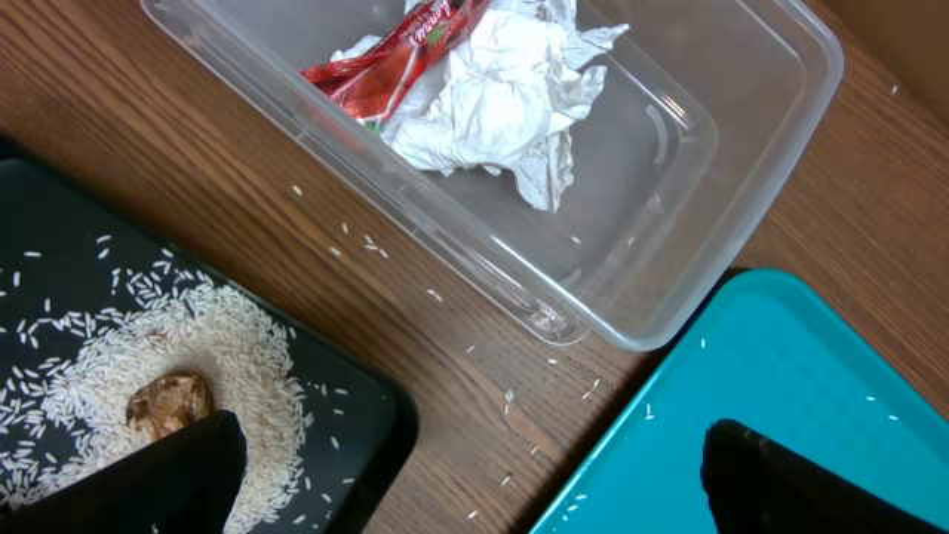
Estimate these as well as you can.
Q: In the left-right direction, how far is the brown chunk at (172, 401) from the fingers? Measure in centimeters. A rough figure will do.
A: Left by 15 cm
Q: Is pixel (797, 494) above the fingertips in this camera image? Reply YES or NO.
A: NO
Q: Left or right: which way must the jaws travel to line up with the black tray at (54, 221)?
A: Left
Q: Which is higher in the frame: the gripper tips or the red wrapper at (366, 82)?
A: The red wrapper at (366, 82)
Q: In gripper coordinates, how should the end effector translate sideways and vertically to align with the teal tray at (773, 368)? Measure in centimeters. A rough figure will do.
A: Right by 20 cm, down by 13 cm
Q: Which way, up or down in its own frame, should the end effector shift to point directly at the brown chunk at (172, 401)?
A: Down
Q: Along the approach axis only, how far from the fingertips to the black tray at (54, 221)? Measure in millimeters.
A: 163 mm
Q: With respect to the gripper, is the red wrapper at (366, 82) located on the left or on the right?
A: Left
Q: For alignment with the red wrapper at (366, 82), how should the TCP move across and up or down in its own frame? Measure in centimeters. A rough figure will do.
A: Left by 6 cm, up by 5 cm
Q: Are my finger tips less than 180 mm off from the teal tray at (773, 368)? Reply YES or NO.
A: NO
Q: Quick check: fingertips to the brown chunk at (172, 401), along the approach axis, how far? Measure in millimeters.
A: 111 mm
